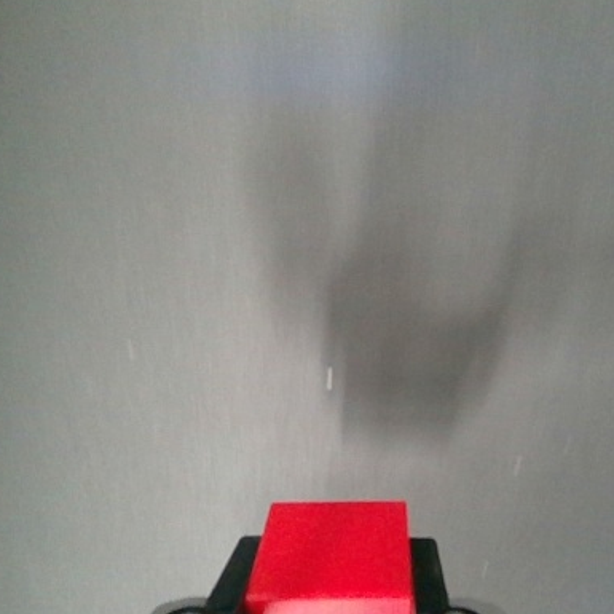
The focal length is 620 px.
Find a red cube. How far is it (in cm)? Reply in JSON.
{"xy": [330, 592], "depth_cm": 12.5}
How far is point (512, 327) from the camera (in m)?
0.193
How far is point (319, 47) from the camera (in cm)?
16.6
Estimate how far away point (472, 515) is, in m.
0.217
